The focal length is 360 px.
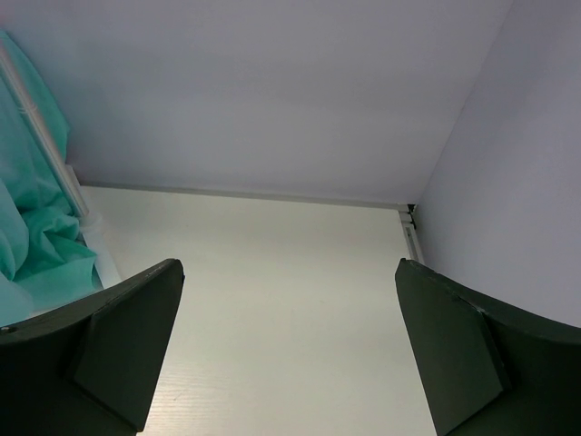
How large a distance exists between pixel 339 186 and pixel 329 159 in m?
0.075

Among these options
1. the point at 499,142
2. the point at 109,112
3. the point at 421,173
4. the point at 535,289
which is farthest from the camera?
the point at 421,173

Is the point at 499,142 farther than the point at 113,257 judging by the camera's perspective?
No

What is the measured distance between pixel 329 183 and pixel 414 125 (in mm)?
203

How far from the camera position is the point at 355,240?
2.313ft

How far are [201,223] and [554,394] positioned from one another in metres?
0.679

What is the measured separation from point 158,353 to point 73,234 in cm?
58.9

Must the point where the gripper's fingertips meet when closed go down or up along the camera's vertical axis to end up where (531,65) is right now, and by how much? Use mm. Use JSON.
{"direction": "up", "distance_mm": 221}

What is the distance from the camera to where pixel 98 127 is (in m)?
0.687

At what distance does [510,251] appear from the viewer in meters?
0.482

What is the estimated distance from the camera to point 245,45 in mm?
573

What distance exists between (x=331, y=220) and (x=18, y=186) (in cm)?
54.7

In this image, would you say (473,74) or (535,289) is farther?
(473,74)

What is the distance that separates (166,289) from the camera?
13.1 centimetres

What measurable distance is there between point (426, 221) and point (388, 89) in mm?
285

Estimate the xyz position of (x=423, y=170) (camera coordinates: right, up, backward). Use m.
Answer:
(0.281, 0.095, -0.735)

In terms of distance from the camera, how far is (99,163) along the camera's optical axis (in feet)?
2.461

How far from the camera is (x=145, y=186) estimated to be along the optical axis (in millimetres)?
780

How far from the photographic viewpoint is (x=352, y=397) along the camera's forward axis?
50.0 centimetres

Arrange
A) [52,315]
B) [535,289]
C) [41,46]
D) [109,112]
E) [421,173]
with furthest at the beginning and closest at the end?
[421,173] → [109,112] → [41,46] → [535,289] → [52,315]

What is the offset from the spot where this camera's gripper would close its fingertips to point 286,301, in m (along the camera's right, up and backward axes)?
(-0.002, -0.120, -0.450)

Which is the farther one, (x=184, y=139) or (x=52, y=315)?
(x=184, y=139)

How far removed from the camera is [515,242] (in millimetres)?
475

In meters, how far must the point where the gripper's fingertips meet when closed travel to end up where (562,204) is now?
0.406

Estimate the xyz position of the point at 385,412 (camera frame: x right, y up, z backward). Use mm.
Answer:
(135, -271, -489)

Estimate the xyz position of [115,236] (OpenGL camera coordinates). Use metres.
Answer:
(-0.321, -0.037, -0.665)

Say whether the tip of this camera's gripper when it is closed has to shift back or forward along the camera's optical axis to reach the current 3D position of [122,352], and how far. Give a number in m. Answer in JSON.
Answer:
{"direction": "back", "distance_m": 0.052}
